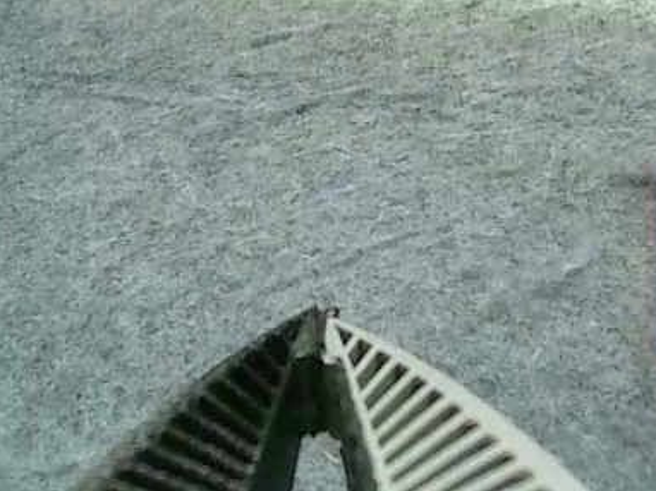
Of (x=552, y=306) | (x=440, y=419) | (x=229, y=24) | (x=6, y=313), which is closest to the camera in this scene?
(x=440, y=419)

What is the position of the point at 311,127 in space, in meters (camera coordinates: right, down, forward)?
(-0.004, -0.032, 0.212)

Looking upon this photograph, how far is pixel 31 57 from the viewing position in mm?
234

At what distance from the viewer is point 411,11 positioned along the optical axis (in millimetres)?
221

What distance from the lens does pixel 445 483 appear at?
0.086 metres

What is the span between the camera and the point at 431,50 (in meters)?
0.215

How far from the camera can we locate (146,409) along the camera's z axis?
0.190 metres

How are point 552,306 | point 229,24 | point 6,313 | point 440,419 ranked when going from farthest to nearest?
point 229,24
point 6,313
point 552,306
point 440,419

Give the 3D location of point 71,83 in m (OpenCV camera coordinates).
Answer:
(-0.074, -0.047, 0.228)

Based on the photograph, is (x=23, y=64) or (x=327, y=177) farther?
(x=23, y=64)

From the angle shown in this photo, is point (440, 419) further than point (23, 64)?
No

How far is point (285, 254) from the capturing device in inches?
7.84

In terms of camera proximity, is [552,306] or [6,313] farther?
[6,313]

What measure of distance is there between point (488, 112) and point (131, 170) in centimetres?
9.9

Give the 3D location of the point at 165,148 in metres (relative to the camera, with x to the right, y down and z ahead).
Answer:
(-0.045, -0.027, 0.216)

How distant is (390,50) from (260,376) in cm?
13.1

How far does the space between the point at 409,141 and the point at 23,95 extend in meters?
0.114

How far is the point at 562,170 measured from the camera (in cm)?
19.7

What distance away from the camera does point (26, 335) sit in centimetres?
20.2

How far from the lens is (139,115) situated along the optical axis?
0.725 feet

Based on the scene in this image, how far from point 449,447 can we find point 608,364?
0.100 metres

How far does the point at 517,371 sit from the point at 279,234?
2.71 inches
